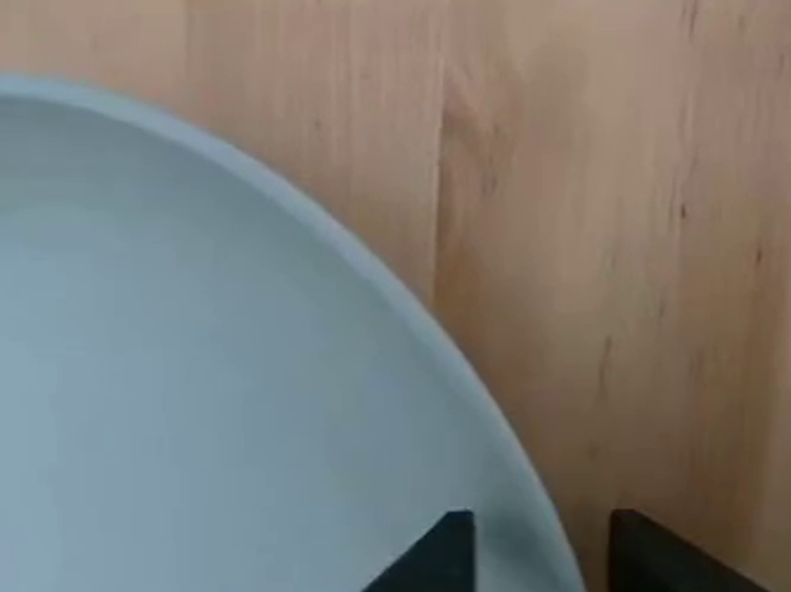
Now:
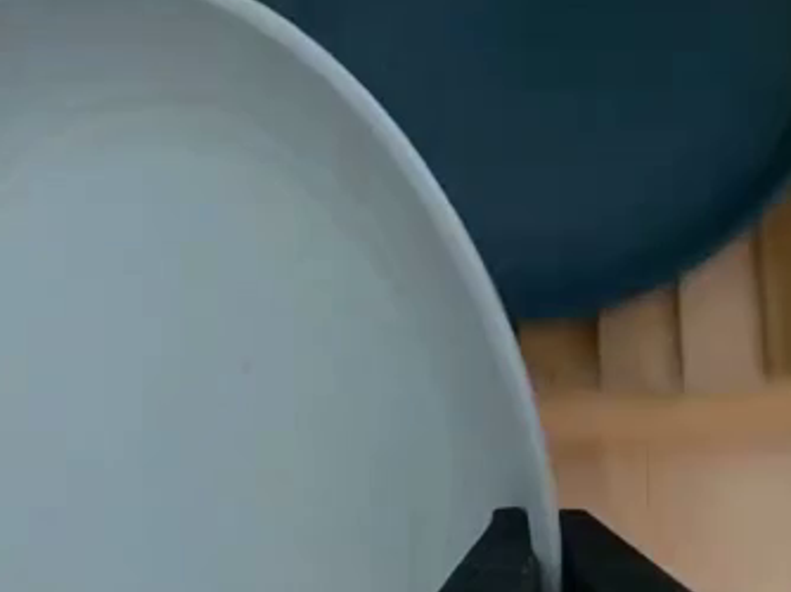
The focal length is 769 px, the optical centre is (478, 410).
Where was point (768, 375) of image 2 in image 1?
out of view
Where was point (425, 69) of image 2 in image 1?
out of view
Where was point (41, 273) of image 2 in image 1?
out of view
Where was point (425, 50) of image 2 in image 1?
out of view
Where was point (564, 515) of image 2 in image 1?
on the gripper
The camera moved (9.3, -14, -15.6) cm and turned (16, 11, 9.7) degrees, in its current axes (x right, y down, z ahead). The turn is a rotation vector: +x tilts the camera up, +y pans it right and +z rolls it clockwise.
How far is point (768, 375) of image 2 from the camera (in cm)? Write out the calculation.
In image 1: out of view, so can't triangulate
Estimated depth ≈ 24.6 cm
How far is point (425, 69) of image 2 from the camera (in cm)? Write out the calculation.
In image 1: out of view, so can't triangulate
Estimated depth ≈ 26.2 cm
